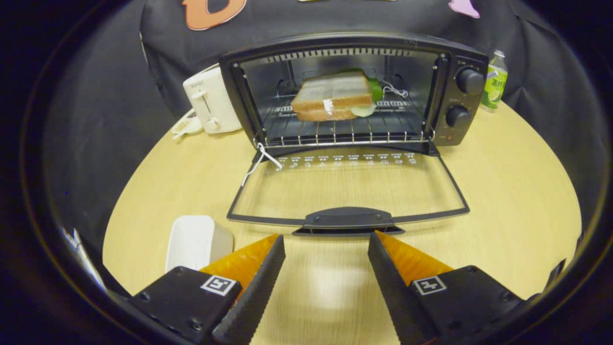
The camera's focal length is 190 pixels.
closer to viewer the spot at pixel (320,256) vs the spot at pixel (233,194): the spot at pixel (320,256)
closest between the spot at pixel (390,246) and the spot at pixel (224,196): the spot at pixel (390,246)
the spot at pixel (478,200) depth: 6.6 in
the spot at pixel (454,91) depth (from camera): 6.1 in
